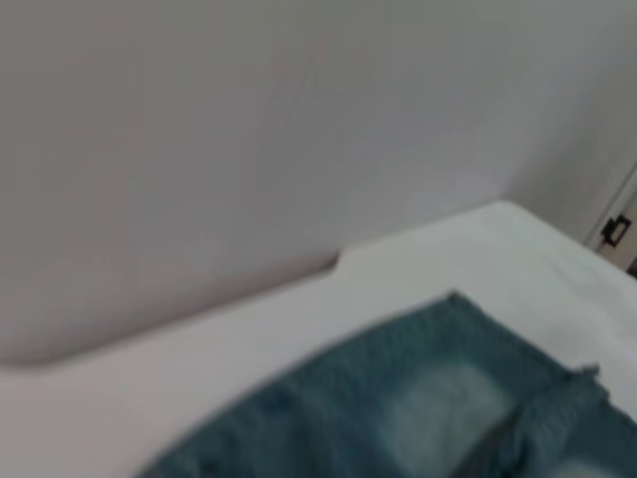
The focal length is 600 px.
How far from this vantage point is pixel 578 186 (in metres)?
1.19

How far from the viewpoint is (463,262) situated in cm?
74.3

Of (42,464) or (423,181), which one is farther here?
(423,181)

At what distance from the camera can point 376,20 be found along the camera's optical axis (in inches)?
19.47

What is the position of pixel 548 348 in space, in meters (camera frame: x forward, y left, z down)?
(0.642, -0.249, 0.112)

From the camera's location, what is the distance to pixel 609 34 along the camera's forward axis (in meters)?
0.84

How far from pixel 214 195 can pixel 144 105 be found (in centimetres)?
10.9

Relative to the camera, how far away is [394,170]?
2.158 feet

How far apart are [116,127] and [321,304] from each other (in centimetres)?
28.2

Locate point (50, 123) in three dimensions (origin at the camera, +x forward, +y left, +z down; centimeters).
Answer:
(36.3, 15.5, -7.0)

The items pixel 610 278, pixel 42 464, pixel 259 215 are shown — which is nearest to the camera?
pixel 42 464

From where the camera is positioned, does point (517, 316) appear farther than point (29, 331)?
Yes

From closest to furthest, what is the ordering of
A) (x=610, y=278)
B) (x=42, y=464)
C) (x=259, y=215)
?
(x=42, y=464)
(x=259, y=215)
(x=610, y=278)

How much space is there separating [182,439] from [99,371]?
0.09m

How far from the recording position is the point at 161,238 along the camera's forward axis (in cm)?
47.8

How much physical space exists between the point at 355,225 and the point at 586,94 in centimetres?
49.0

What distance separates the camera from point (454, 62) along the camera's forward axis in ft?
2.00

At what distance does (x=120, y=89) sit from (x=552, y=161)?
80.4 cm

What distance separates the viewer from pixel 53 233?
0.41 m

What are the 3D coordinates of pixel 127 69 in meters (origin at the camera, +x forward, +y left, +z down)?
(0.374, 0.113, -0.106)

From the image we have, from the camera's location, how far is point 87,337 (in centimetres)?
48.6

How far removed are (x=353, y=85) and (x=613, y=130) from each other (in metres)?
0.81
